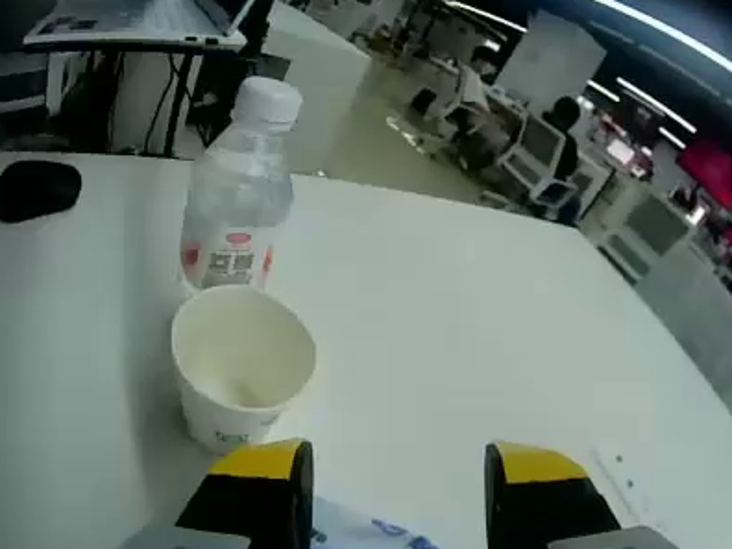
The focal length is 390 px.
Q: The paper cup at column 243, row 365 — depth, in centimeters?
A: 23.7 cm
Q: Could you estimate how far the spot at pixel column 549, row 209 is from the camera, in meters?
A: 2.902 m
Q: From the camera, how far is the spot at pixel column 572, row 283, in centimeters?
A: 63.1 cm
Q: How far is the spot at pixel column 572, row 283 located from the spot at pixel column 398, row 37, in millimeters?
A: 4930 mm
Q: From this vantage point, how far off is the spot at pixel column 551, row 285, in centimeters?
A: 58.2 cm
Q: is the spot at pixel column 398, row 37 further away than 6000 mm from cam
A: Nope
